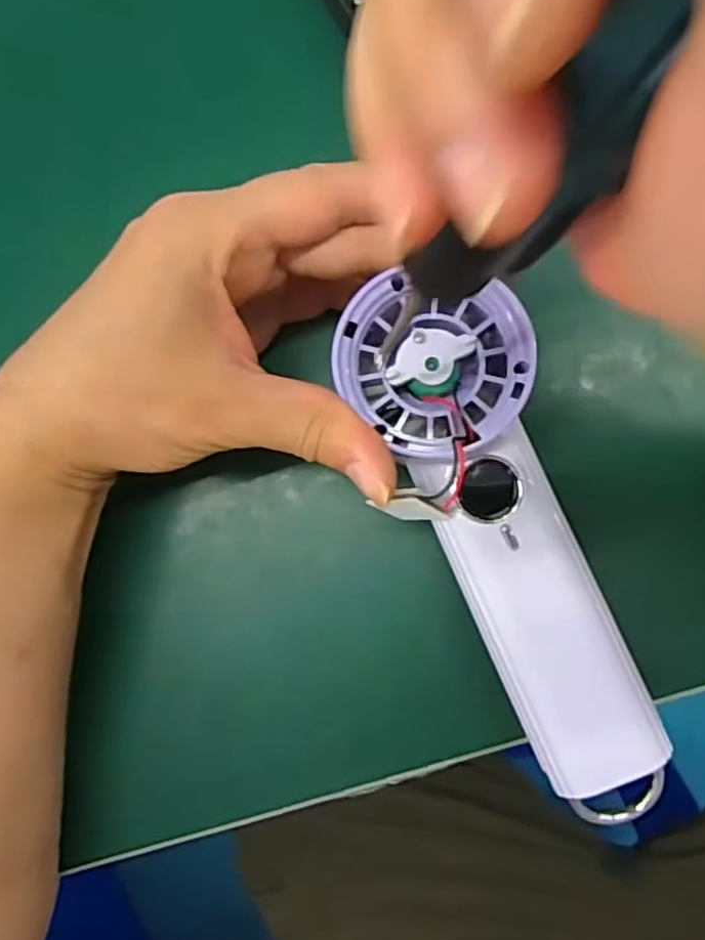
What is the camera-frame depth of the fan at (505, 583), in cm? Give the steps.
Edge pixels: (400, 271), (582, 818)
Actual size parallel to the image plane ≈ 18.7 cm
Size in pixels = √((582 − 400)² + (818 − 271)²) = 576 px
Focal length ≈ 700 px
Depth = focal length × actual size / size in pixels = 700 × 18.7 / 576 = 22.7 cm
